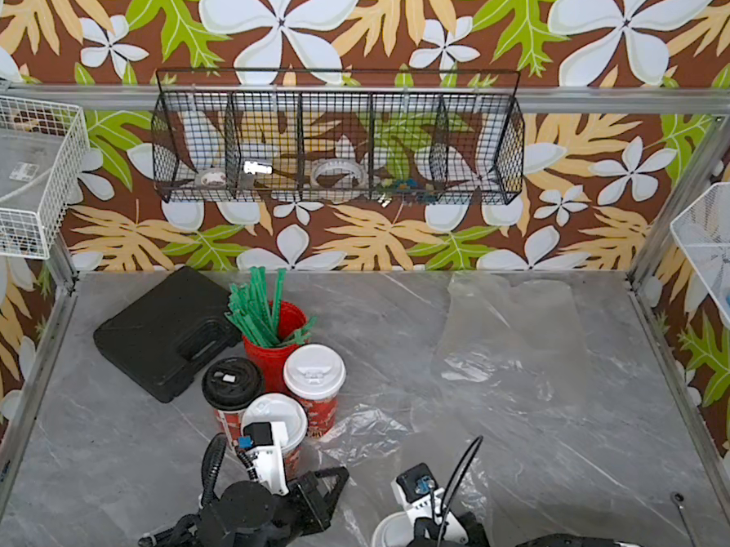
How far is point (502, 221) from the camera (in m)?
1.175
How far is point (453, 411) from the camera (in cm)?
103.0
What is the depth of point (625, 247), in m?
1.224
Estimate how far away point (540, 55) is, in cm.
91.1
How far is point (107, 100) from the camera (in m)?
0.924
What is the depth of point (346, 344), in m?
1.125
